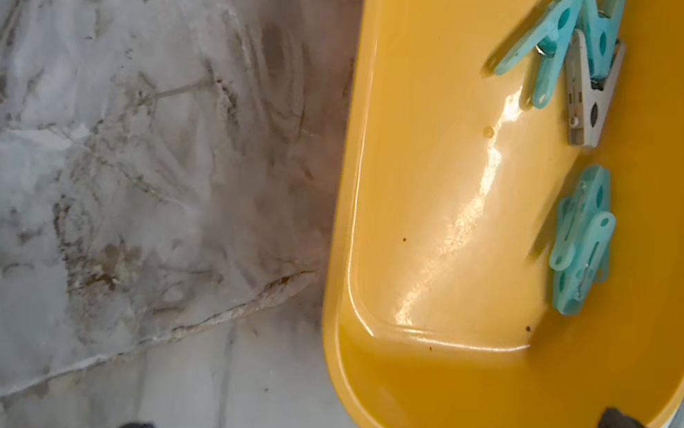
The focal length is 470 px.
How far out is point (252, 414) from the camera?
0.233 metres

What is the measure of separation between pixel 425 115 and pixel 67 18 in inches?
6.32

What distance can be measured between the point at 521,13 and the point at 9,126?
0.238m

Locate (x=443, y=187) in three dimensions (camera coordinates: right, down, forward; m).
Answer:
(0.052, -0.013, 0.233)

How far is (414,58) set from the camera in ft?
0.729

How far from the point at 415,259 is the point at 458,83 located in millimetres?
85

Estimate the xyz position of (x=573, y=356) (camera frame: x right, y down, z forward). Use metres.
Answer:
(0.119, 0.068, 0.237)

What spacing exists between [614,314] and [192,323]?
205mm

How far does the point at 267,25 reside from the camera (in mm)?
213

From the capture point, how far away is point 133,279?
0.713 feet

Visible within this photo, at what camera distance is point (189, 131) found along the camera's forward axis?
21.3 centimetres

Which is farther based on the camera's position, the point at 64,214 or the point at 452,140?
the point at 452,140

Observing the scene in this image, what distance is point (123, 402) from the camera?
0.223 metres

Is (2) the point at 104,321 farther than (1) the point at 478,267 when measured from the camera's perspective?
No

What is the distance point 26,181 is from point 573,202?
0.256 meters

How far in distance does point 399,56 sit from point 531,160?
0.088m

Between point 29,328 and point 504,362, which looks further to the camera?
point 504,362

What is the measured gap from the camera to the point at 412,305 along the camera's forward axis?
0.236m

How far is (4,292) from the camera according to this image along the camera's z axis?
210 millimetres

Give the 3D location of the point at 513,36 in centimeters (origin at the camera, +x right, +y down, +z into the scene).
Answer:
(9.0, -8.6, 23.0)

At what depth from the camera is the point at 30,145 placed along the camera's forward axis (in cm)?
20.4
